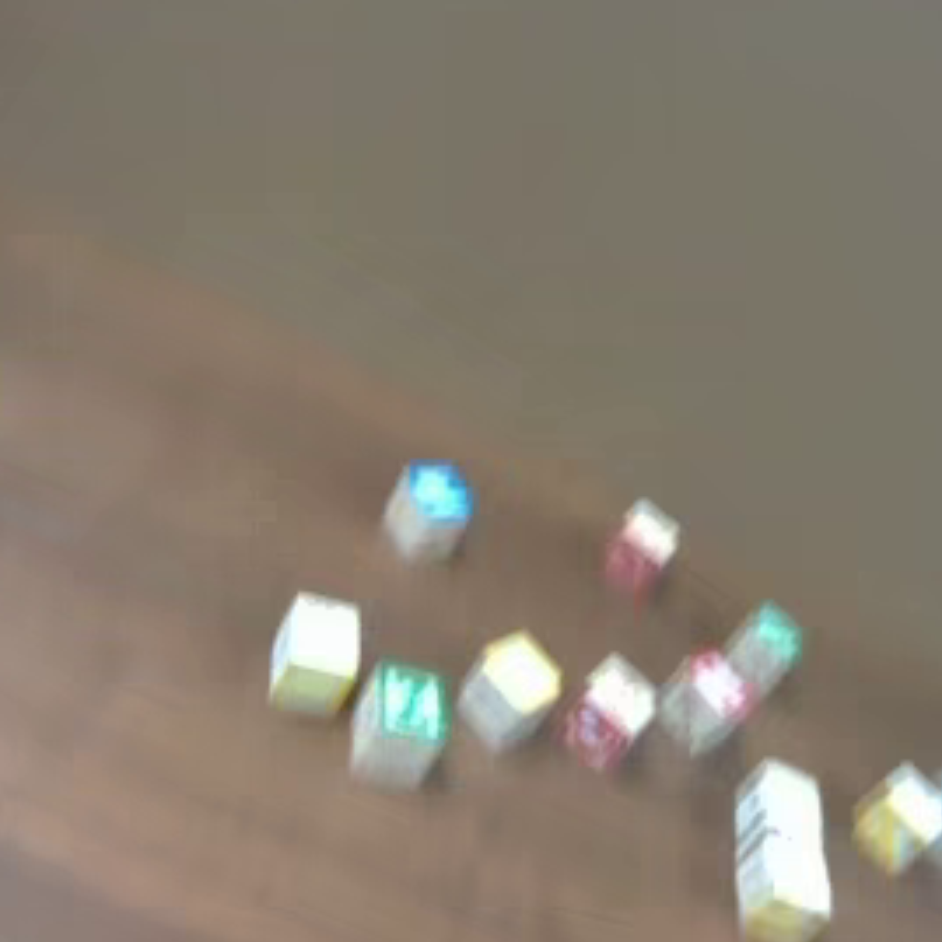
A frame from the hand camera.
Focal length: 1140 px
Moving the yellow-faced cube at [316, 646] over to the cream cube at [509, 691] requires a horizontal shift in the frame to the right.
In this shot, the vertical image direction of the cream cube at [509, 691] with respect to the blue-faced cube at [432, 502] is down.
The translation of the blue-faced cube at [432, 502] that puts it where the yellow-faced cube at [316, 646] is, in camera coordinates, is 0.039m left, 0.052m down and 0.116m back.
